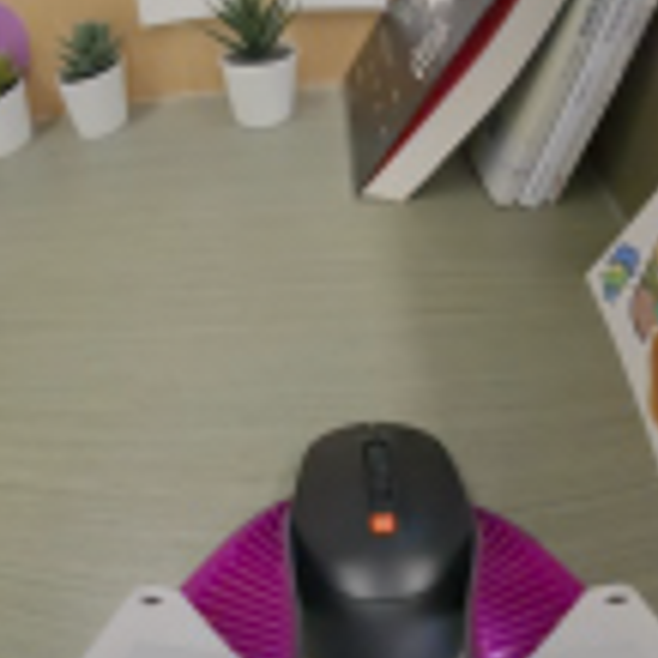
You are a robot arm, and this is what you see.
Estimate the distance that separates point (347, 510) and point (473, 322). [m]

0.16 metres

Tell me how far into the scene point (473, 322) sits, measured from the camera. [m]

0.27 metres

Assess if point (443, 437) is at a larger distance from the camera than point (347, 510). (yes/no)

Yes

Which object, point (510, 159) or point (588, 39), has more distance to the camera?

Point (510, 159)

